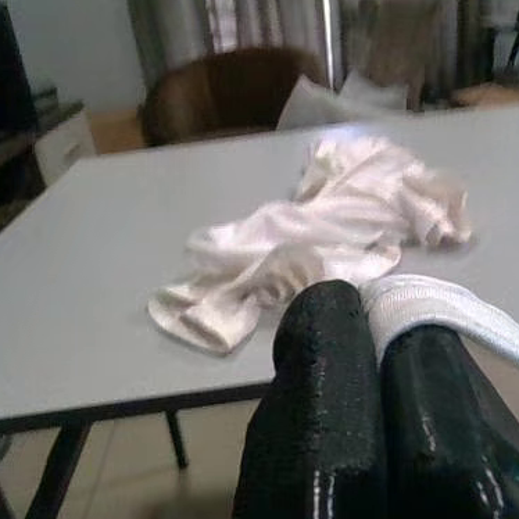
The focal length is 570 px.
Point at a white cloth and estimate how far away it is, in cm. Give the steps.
Location: (367, 199)
Edges: (148, 307), (434, 171)
Size in pixels = √((434 − 148)² + (307 − 171)²) = 317 px
Actual size ≈ 29.9 cm
Distance from the camera = focal length × actual size ÷ size in pixels = 570 × 29.9 ÷ 317 = 53.8 cm
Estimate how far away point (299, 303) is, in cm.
8.7
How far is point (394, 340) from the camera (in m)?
0.075
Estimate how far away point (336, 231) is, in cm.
50.2
